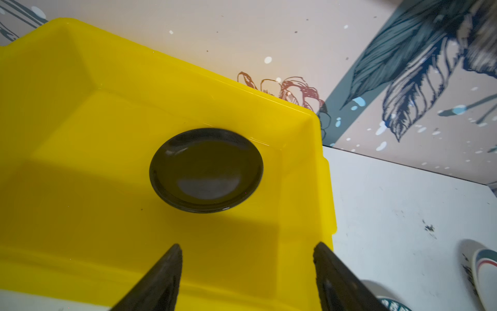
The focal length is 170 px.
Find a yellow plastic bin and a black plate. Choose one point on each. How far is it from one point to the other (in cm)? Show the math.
Yellow plastic bin: pixel (97, 97), depth ≈ 27.5 cm
Black plate: pixel (206, 166), depth ≈ 26.3 cm
Difference in the image plane ≈ 20.1 cm
Depth difference = 27.5 - 26.3 = 1.2 cm
Distance = √(difference in the image plane² + depth difference²) = √(20.1² + 1.2²) = 20.1 cm
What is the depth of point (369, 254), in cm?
28.9
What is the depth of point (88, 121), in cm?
25.5
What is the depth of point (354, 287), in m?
0.065
